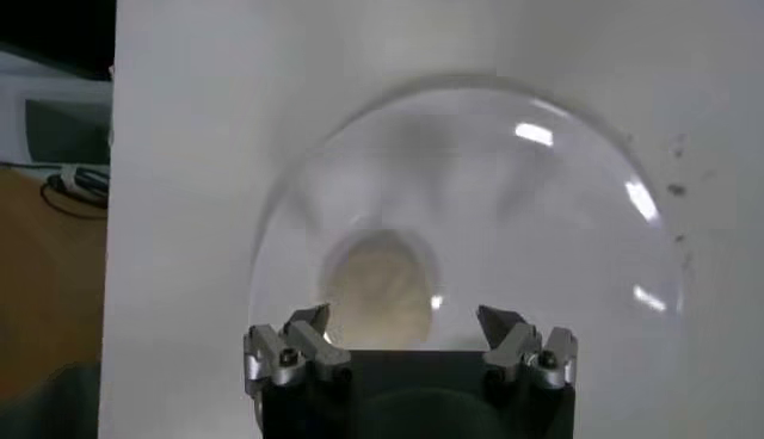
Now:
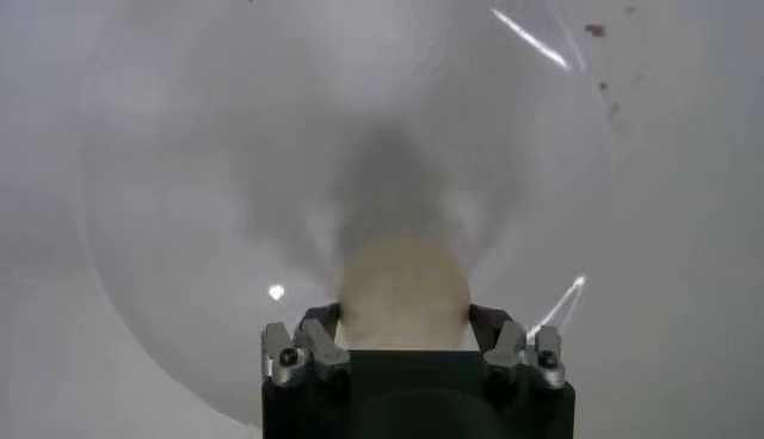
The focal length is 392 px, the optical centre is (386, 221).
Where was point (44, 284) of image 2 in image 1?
[211, 359]
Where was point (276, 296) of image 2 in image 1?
hidden
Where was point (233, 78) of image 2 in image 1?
[373, 214]
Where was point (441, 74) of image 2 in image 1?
[538, 222]
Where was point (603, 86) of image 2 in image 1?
[680, 238]
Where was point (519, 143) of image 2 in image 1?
[600, 284]
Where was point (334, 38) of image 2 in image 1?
[455, 188]
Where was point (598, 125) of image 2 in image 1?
[672, 277]
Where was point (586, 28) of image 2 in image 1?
[669, 187]
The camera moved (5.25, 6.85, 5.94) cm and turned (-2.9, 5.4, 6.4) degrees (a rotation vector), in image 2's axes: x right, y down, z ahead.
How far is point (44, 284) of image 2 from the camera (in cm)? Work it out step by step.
Same point in image 1: (211, 359)
Lens distortion: small
With the camera's turn undone = (211, 359) rotated by (2.9, -5.4, -6.4) degrees = (185, 364)
Parallax in x = 185 - 44 = 141 px
Pixels from centre = 185 - 386 = -201 px
Depth = (focal length × move right - pixels from centre × move ahead) / parallax = (392 × 5.25 - (-201) × 5.94) / 141 = (2058 - (-1193.94)) / 141 = 3251.94 / 141 = 23.1 cm
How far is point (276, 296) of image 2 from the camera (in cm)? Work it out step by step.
Same point in image 1: hidden, so can't triangulate
Depth ≈ 24.5 cm
